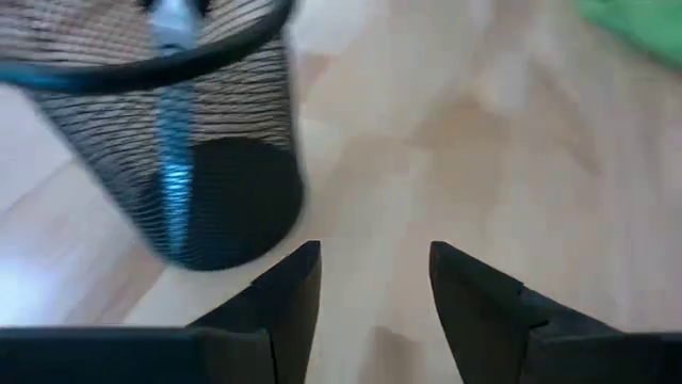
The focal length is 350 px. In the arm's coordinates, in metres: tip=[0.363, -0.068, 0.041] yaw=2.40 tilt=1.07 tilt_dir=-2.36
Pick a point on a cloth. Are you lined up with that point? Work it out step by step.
Cloth: at (637, 25)
Going straight down, the gripper lands at: (360, 310)
Offset right in the image: about 0.214 m
Offset up in the image: about 0.210 m
Image right, in the arm's axes = (cos(yaw), sin(yaw)) = (cos(2.40), sin(2.40)) = (-0.737, 0.675)
Image up, in the arm's axes = (-sin(yaw), cos(yaw)) = (-0.675, -0.737)
Move = offset right * image right + offset up * image up = 0.214 * (-0.737, 0.675) + 0.210 * (-0.675, -0.737) = (-0.299, -0.010) m
New position = tip + move = (0.363, -0.068) + (-0.299, -0.010) = (0.064, -0.078) m
Length of the move = sqrt((-0.299)^2 + (-0.010)^2) = 0.299 m
Lined up (within 0.02 m)? 0.299 >= 0.02, so no
